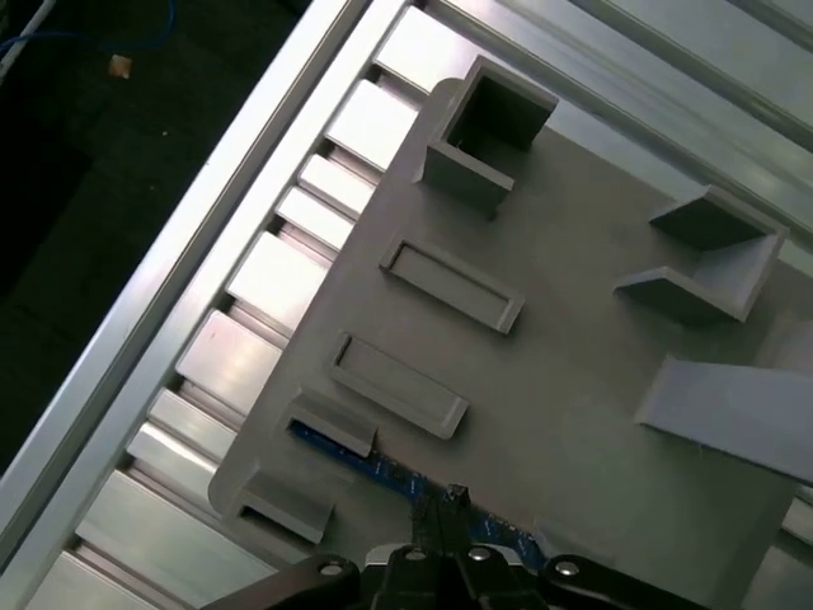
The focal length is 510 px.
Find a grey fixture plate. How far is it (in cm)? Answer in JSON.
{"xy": [546, 445], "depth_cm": 20.9}
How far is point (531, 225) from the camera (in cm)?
21.2
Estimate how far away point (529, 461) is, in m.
0.208
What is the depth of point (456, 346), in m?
0.209
